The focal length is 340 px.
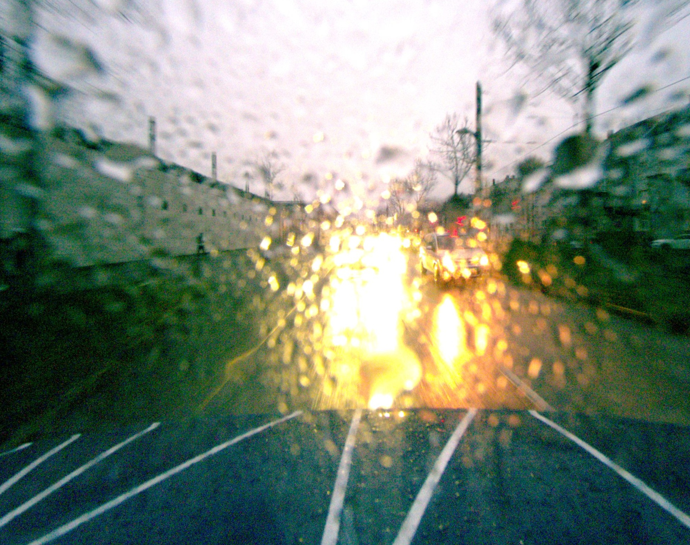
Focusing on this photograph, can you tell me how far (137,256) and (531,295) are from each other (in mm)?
19439

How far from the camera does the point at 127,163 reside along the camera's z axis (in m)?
18.0

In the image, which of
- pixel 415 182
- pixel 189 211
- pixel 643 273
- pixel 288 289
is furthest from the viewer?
pixel 415 182

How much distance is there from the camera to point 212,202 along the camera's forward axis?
92.4ft

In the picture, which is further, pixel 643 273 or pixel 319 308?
pixel 643 273

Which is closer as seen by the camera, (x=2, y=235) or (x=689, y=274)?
(x=689, y=274)

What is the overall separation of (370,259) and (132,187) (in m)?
13.8

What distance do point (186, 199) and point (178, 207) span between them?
1.25 meters

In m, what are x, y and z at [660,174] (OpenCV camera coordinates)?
(38.49, -11.97, 38.61)

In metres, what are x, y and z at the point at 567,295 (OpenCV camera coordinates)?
(5.13, 0.51, 7.64)

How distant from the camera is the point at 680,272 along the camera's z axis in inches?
461

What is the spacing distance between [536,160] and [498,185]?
12774 millimetres

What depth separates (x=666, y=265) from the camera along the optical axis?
14225 millimetres

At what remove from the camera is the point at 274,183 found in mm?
22651

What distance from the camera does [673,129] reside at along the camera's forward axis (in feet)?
124

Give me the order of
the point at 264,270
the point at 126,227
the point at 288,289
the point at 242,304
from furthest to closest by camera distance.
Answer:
the point at 126,227, the point at 264,270, the point at 288,289, the point at 242,304

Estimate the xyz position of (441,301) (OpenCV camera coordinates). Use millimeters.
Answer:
(3137, 895, 10931)

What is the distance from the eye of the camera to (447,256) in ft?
36.2

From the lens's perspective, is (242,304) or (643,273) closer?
(242,304)

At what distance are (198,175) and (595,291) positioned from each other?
26665 mm

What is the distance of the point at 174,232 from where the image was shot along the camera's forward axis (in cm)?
2270

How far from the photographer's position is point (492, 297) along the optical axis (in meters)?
8.52

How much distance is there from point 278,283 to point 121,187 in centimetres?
1157
